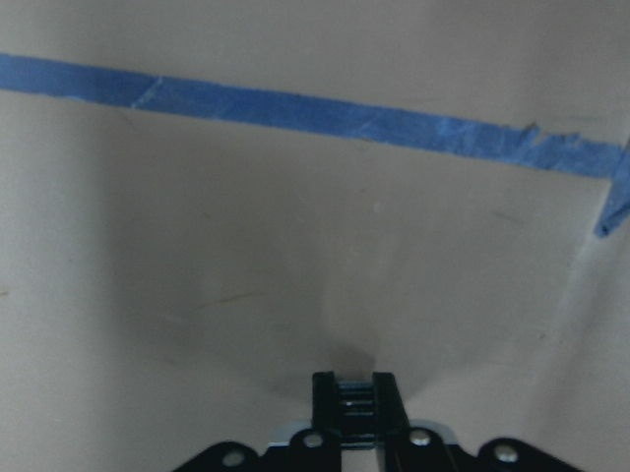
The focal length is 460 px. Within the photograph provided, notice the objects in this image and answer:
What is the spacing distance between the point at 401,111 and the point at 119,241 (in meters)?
0.10

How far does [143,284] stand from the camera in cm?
15.2

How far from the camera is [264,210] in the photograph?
5.51 inches

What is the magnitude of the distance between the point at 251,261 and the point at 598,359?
0.12 m

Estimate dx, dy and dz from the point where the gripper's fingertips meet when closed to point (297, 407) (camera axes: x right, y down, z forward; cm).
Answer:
(-2.0, 0.5, 0.6)

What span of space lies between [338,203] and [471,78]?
1.97 inches

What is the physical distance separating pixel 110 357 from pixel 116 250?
0.141ft

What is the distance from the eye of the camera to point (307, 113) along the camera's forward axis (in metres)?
0.13

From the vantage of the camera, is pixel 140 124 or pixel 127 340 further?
pixel 127 340

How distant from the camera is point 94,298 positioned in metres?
0.15

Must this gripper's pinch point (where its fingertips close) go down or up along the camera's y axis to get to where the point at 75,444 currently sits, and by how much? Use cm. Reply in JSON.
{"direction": "down", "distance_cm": 2.5}

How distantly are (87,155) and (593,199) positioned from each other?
150 mm

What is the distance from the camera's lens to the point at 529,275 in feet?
0.47

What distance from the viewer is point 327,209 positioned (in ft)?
0.46

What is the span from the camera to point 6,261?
0.498 feet

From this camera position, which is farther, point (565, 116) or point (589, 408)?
point (589, 408)

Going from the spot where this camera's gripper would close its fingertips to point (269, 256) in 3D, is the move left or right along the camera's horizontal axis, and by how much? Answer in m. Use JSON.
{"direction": "left", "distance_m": 0.028}

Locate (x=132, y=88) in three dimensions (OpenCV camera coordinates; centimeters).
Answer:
(-5.2, -4.2, 12.9)

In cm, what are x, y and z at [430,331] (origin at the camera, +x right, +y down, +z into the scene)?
(3.8, 3.1, 15.2)

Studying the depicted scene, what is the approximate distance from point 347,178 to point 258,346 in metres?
0.07

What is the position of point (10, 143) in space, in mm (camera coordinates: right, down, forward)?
(-93, -29, 137)

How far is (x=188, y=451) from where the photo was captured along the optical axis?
6.99 inches

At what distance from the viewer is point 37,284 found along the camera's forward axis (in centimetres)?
15.5

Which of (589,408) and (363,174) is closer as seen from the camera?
(363,174)

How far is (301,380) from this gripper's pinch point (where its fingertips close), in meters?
0.02
